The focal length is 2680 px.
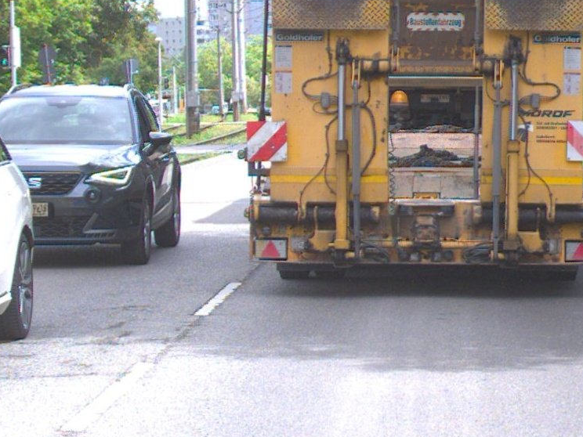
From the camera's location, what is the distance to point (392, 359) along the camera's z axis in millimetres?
15345

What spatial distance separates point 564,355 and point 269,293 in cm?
477

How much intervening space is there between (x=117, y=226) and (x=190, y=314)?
13.9ft

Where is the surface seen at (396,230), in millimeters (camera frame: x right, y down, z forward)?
(730, 82, 18730)

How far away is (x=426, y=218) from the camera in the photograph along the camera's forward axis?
18.8 m

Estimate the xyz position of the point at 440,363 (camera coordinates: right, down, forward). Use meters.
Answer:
(0.83, 0.81, 15.05)

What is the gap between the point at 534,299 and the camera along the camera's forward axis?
19846mm

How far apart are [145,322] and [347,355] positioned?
8.27 feet

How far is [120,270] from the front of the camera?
22.8 meters

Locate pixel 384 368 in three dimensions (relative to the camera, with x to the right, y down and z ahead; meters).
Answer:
(0.51, 0.82, 14.82)

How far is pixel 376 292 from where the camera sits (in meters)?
20.1

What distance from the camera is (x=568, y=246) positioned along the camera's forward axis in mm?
18704

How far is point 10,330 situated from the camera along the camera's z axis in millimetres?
16026

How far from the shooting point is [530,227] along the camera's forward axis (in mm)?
18489

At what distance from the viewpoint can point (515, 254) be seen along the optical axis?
18.6 m

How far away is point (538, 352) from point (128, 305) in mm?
4288
